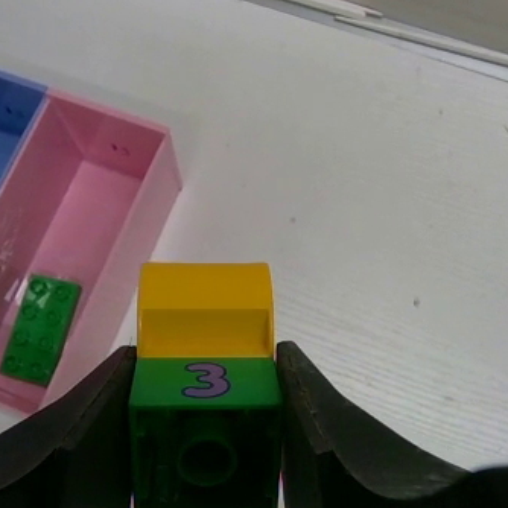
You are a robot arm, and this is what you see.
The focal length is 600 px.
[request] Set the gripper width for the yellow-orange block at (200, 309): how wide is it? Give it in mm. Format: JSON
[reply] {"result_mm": 31}
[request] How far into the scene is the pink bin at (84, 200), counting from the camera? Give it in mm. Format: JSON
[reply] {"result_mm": 393}
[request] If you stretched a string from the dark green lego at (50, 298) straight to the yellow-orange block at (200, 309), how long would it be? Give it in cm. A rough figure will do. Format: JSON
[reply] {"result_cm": 25}
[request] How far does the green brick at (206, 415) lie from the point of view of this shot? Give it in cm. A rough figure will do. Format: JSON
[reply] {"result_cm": 12}
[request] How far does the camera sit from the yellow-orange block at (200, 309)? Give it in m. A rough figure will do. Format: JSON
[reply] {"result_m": 0.14}
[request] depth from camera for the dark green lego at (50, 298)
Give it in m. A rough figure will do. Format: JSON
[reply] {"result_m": 0.37}
